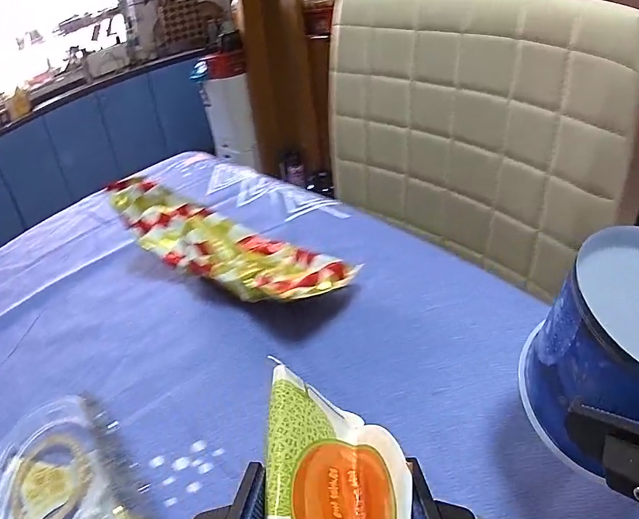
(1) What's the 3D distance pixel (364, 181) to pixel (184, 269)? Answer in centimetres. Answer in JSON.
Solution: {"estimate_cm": 36.1}
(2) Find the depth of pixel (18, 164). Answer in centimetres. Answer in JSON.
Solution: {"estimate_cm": 233.3}
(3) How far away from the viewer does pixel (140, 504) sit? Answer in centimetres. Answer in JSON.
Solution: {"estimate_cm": 16.8}
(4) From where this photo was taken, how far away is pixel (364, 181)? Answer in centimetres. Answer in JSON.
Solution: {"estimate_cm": 60.9}
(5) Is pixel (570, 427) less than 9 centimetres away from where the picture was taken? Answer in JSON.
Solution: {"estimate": false}
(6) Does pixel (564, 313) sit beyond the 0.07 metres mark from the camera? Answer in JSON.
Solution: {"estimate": true}
